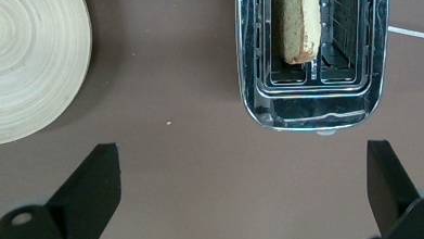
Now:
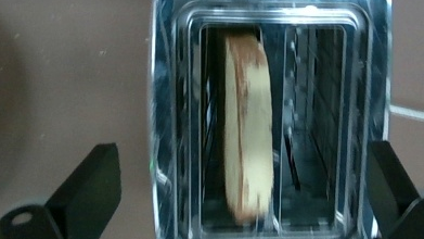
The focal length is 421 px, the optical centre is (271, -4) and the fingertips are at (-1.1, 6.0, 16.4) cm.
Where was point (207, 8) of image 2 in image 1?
out of view
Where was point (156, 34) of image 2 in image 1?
out of view
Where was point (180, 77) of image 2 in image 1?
out of view
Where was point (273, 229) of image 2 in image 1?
[317, 80]
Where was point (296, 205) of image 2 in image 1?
[329, 71]
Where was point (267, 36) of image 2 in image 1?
out of view
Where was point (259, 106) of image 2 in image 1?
out of view
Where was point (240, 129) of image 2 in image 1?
[301, 4]
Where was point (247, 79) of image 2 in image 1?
out of view
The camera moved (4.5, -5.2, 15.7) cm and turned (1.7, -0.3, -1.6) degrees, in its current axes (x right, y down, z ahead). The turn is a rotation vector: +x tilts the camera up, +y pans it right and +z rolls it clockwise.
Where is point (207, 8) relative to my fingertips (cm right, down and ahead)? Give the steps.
Same point in image 1: out of view, so can't triangulate
Estimated depth ~ 24.9 cm
Right of the camera = (x - centre x) * depth / focal length = (207 - 271) * 24.9 / 421 = -3.8 cm
Down from the camera = (y - centre y) * depth / focal length = (8 - (-4)) * 24.9 / 421 = 0.7 cm
From the fingertips = (right, down, depth) - fingertips = (-3.8, 0.7, 24.9) - (-1.1, 6.0, 16.4) = (-2.7, -5.3, 8.5) cm
Between the fingers? no
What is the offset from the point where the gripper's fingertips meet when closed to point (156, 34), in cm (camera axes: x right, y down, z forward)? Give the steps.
Same point in image 1: out of view, so can't triangulate
Estimated depth ~ 25.2 cm
Right of the camera = (x - centre x) * depth / focal length = (156 - 271) * 25.2 / 421 = -6.9 cm
Down from the camera = (y - centre y) * depth / focal length = (34 - (-4)) * 25.2 / 421 = 2.3 cm
From the fingertips = (right, down, depth) - fingertips = (-6.9, 2.3, 25.2) - (-1.1, 6.0, 16.4) = (-5.8, -3.7, 8.8) cm
Between the fingers? no
